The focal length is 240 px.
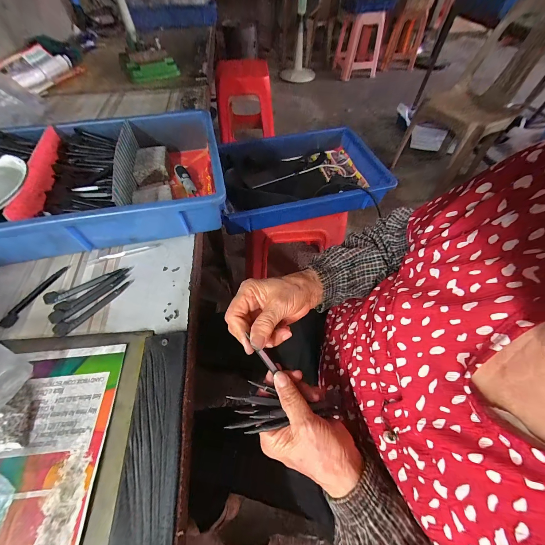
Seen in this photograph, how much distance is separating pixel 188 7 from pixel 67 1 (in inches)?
27.01

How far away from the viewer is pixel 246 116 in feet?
5.965

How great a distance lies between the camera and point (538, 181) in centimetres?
16.8

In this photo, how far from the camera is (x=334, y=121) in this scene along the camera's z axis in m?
2.199

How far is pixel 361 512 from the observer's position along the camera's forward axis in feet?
0.664

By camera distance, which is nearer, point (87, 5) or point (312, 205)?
point (312, 205)

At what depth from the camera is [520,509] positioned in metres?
0.147

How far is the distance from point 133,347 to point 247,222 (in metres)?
0.331

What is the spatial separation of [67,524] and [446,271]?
39.4cm

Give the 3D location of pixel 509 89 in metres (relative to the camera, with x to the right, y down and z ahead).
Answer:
(1.438, -1.113, 1.428)

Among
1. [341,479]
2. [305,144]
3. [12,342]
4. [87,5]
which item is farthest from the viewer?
[87,5]

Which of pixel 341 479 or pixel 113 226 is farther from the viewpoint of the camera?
pixel 113 226

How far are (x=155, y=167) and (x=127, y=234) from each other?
166 mm

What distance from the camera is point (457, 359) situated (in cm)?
19.8

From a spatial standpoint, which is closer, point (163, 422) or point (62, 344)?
point (163, 422)

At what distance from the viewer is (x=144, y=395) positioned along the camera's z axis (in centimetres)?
24.9

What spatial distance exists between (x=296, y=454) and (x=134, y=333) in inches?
9.05

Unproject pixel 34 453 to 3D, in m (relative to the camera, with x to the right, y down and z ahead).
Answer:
(-0.232, 0.176, 0.229)

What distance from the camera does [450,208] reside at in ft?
0.757

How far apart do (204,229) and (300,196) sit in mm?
311

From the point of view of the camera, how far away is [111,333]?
0.297 meters

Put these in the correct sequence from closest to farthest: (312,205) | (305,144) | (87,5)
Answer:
1. (312,205)
2. (305,144)
3. (87,5)

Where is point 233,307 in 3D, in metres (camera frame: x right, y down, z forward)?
(-0.042, 0.038, 0.254)
